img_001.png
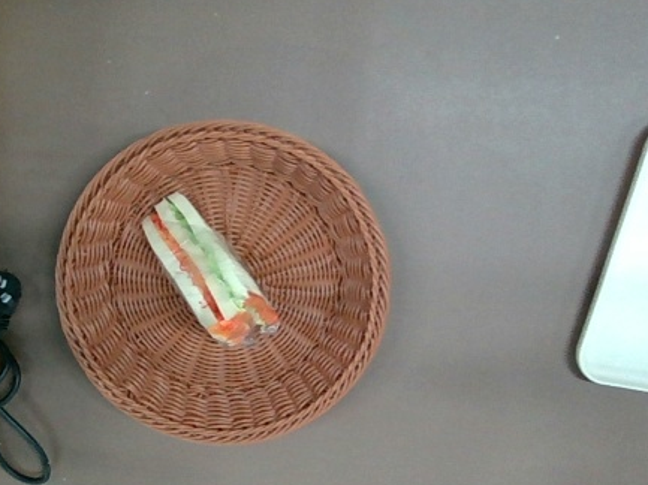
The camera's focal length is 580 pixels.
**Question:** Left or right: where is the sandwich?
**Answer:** left

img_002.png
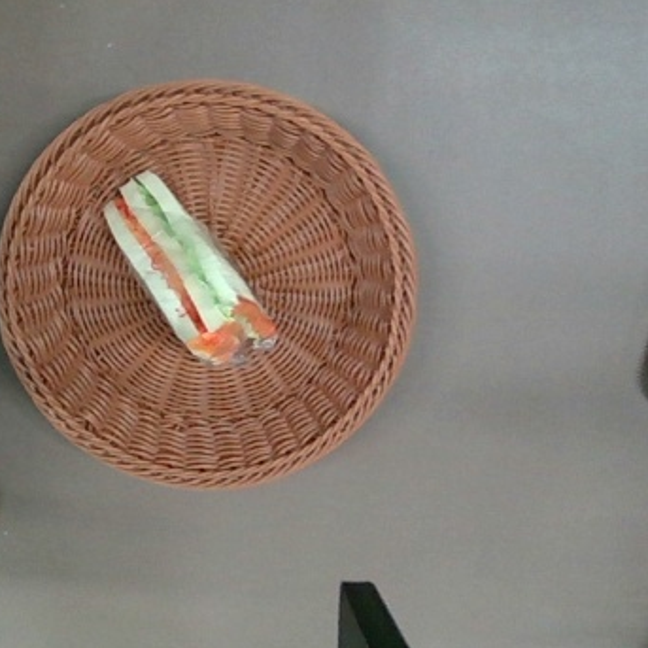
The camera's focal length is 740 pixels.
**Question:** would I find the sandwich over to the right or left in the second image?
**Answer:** left

